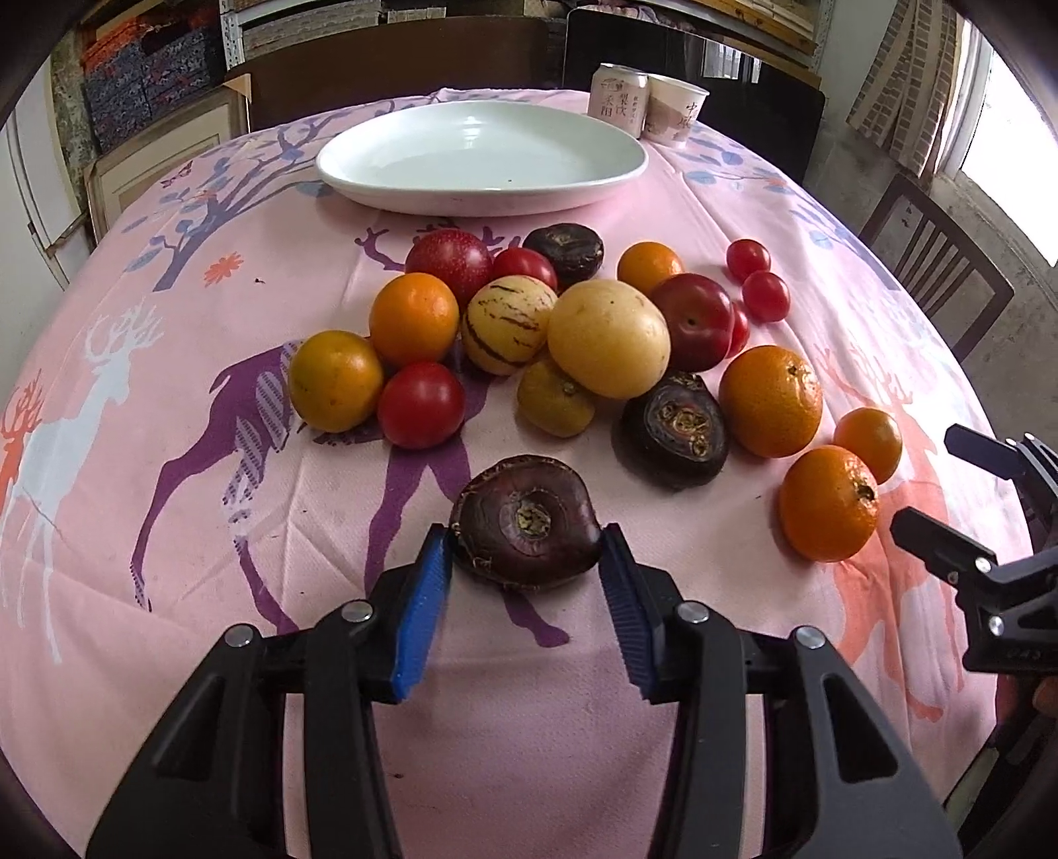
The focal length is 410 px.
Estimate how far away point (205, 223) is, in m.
0.24
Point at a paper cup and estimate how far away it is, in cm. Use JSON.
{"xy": [674, 106], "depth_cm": 31.5}
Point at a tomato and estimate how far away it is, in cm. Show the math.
Position in the image: (420, 413)
Opposite edges: (377, 405), (465, 405)
Size in pixels = 465 - 377 = 88 px
Real size ≈ 3.0 cm
Depth = focal length · real size / size in pixels = 410 · 3.0 / 88 = 14.0 cm
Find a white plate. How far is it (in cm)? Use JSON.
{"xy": [461, 159], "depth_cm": 27.7}
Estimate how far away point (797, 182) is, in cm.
103.0
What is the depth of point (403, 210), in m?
0.20
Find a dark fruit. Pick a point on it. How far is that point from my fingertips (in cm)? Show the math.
Where the fingertips would meet: at (522, 541), depth ≈ 13.1 cm
Dark fruit: at (523, 523), depth ≈ 11.2 cm
Ahead = object depth - fingertip depth = 11.2 - 13.1 = -1.9 cm
Right of the fingertips ≈ 0.0 cm
Down from the fingertips ≈ -1.0 cm
Distance = √(ahead² + right² + down²) = √((-1.9)² + 0.0² + (-1.0)²) = 2.1 cm
